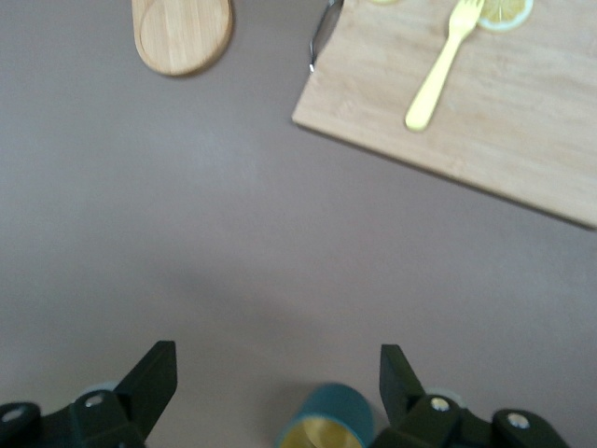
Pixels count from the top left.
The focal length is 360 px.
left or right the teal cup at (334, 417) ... Right
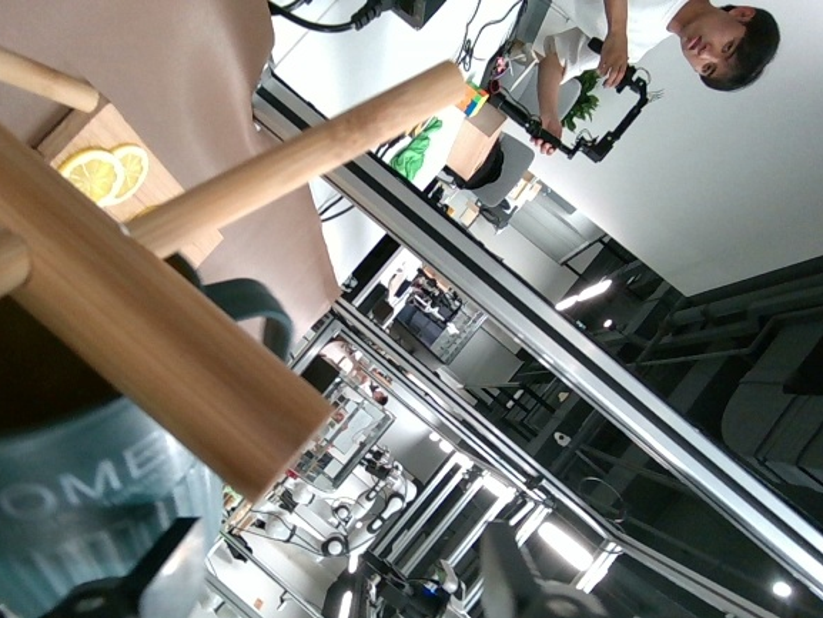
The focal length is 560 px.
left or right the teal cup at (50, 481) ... Left
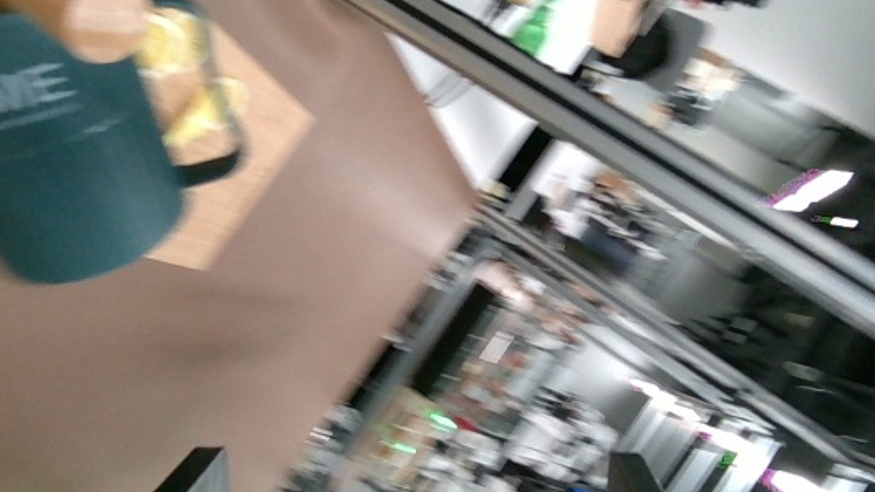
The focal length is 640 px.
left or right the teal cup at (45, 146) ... Left
